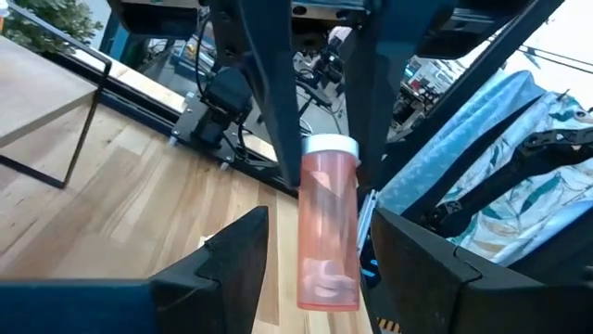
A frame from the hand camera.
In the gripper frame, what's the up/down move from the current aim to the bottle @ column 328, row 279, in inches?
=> A correction of 0.8 in down.
